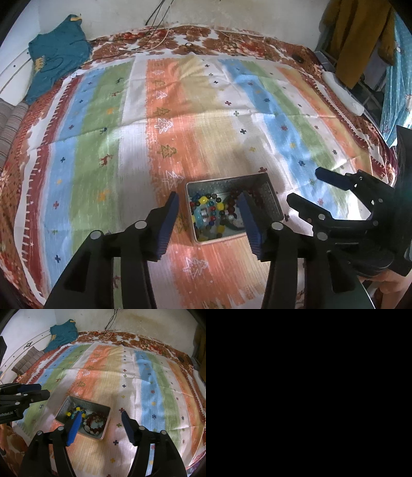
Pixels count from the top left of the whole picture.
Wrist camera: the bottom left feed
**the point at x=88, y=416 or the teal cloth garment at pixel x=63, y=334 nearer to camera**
The point at x=88, y=416

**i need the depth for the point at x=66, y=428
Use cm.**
Approximately 7.5 centimetres

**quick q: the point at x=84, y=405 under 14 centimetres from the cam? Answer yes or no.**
No

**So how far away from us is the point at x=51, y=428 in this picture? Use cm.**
Approximately 21.4 centimetres

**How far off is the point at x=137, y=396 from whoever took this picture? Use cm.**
Approximately 29.4 centimetres

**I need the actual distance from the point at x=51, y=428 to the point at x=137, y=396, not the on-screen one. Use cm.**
Approximately 34.4 centimetres

